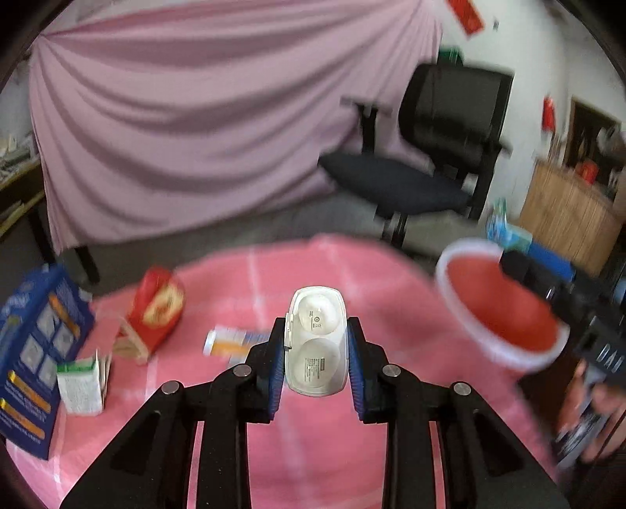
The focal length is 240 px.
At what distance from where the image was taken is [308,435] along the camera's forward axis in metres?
0.126

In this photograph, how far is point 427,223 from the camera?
1.471 m

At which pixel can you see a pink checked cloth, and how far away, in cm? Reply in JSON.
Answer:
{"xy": [313, 430], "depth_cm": 12.9}

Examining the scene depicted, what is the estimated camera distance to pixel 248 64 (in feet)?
2.013

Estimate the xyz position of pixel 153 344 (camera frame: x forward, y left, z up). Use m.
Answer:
(0.152, 0.129, -0.064)

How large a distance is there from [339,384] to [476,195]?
627 millimetres

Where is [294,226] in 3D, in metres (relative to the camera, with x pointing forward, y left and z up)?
(1.143, 0.096, 0.181)

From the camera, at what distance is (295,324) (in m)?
0.110

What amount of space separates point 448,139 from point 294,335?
2.938ft

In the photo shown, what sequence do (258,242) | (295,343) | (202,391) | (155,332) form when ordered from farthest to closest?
(258,242), (155,332), (295,343), (202,391)

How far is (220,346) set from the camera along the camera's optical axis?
0.183 metres

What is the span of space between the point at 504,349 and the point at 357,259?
22.2 centimetres

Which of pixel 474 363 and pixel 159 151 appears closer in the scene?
pixel 474 363

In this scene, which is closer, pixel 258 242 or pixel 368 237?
pixel 258 242

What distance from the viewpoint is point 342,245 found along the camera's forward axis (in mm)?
324

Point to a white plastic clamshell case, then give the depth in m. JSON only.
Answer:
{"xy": [318, 340], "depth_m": 0.106}

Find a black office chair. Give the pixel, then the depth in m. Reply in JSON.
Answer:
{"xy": [438, 156], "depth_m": 0.764}

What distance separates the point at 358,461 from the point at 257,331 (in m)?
0.140

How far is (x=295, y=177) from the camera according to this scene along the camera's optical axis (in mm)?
916

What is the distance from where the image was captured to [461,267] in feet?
1.233

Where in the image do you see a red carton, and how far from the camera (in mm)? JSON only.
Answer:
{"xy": [156, 309], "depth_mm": 183}

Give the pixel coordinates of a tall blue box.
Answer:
(31, 352)

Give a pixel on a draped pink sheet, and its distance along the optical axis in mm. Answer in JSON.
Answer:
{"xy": [187, 129], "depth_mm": 668}
